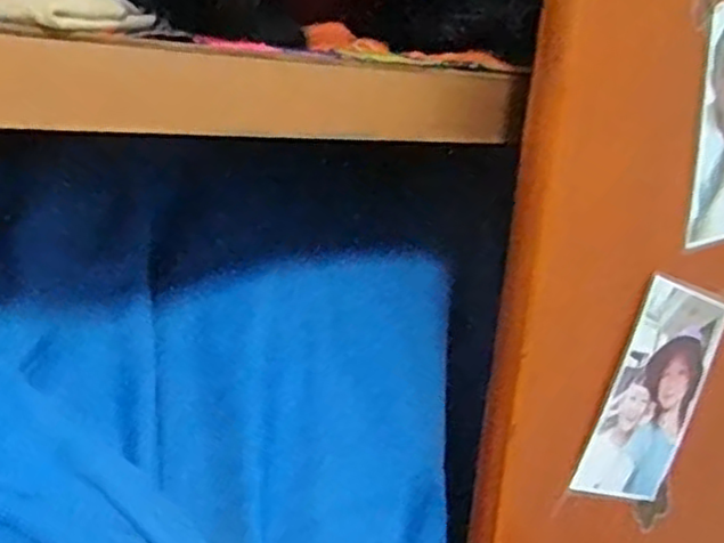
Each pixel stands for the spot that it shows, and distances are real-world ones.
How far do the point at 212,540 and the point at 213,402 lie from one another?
9.6 centimetres

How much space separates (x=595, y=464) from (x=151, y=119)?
376 millimetres

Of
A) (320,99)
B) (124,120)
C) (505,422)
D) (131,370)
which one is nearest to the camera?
(124,120)

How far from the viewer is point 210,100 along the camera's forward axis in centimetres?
38.1

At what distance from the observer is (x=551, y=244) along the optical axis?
513 mm

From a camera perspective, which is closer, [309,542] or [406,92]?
[406,92]

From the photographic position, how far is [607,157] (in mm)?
510

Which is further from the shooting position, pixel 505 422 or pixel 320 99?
pixel 505 422

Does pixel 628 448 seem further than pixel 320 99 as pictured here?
Yes

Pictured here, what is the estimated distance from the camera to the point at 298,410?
1.823ft

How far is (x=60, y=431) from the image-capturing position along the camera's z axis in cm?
49.5

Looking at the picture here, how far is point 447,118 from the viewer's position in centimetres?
47.3

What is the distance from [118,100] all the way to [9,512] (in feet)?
0.865

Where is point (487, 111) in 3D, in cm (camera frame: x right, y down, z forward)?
(7.4, -9.6, 48.5)

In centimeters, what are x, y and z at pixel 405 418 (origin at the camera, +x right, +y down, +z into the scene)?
(3.1, 11.0, 58.3)

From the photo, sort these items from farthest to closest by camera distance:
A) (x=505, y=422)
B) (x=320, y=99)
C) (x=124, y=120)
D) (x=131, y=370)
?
(x=131, y=370) → (x=505, y=422) → (x=320, y=99) → (x=124, y=120)

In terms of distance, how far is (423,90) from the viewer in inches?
18.12

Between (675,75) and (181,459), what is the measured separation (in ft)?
1.317

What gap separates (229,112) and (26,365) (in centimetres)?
24.1

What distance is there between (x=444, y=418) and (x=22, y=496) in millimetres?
305

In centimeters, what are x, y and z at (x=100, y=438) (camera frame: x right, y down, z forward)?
(-17.7, 11.3, 51.0)

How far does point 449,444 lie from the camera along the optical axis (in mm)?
592

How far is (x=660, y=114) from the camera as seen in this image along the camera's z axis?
51.2 centimetres
